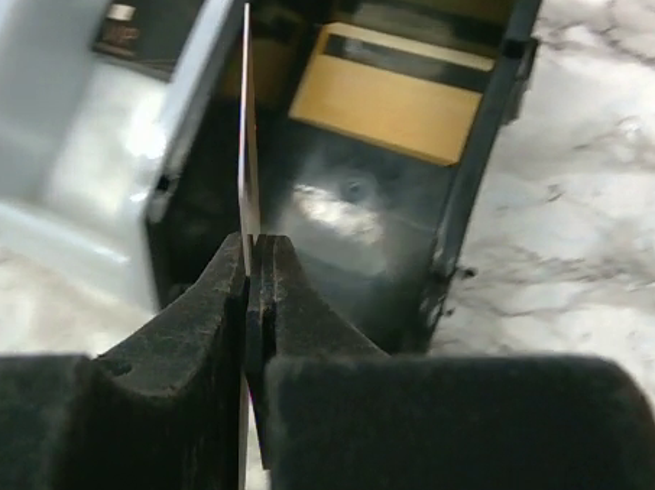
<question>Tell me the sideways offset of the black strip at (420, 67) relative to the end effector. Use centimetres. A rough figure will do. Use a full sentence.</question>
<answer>With respect to the gripper tips, the lateral displacement of the black strip at (420, 67) is 7 cm to the right.</answer>
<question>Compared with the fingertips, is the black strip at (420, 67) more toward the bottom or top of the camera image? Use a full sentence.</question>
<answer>The black strip at (420, 67) is nearer the top of the camera image than the fingertips.</answer>
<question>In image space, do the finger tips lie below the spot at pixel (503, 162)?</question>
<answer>Yes.</answer>
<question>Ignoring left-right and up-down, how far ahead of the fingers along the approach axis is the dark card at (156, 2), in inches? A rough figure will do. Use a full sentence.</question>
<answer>Ignoring sideways offset, the dark card at (156, 2) is ahead of the fingertips along the tool axis by 8 in.</answer>
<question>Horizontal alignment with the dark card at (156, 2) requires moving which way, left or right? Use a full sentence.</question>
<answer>To reach the dark card at (156, 2), the hand has to go left.</answer>
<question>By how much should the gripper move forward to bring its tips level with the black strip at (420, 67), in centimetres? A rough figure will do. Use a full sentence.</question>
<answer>The forward offset of the black strip at (420, 67) from the gripper's fingertips along the gripper's axis is 15 cm.</answer>
